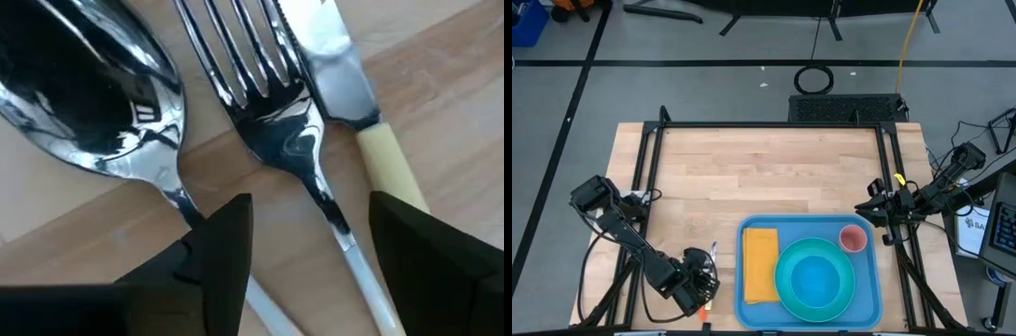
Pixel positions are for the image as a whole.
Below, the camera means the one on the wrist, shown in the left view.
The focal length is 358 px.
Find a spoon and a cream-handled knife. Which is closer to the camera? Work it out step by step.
Spoon: pixel (63, 61), depth ≈ 8.3 cm
Cream-handled knife: pixel (343, 82), depth ≈ 10.8 cm
Depths: 8.3 < 10.8
Closer to the camera: spoon
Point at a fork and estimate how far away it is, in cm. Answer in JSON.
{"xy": [249, 82], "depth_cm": 10.5}
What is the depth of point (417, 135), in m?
0.12
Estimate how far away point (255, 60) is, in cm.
10.5
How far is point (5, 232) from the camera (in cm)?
10.5
